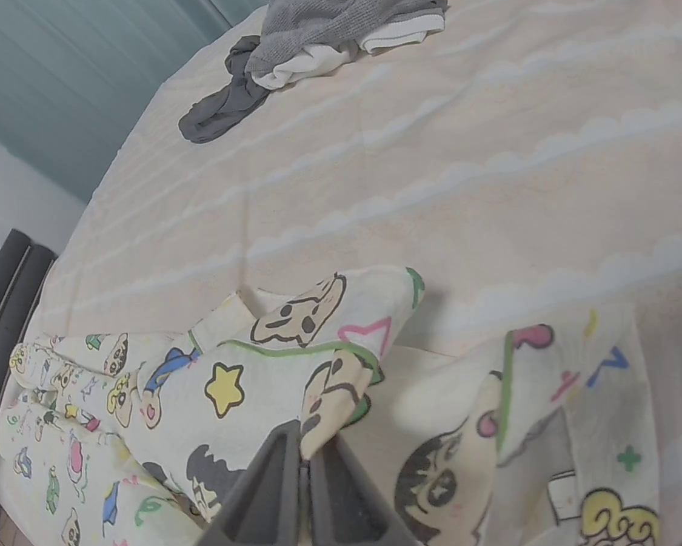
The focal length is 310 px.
the point at (268, 292) distance from lens (metres) ... 0.20
estimated depth of the point at (383, 141) (metres) ... 0.21
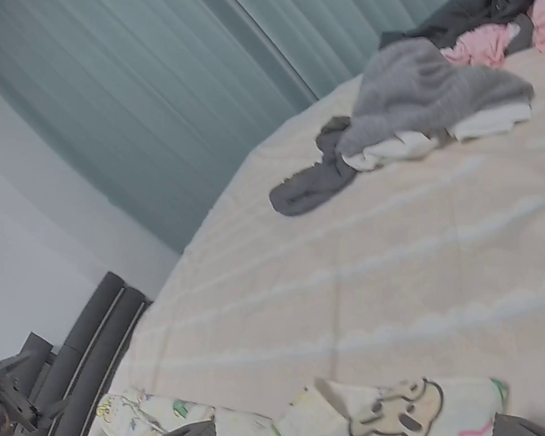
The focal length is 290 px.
the point at (181, 90) distance from lens (metres) ... 1.66
estimated depth of the point at (129, 242) (metres) ... 2.24
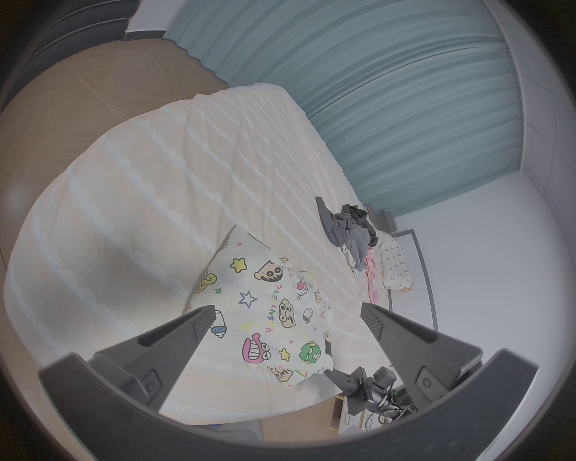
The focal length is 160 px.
the point at (144, 218) distance from lens (metres) ... 0.16
estimated depth of the point at (337, 268) (metres) ... 0.57
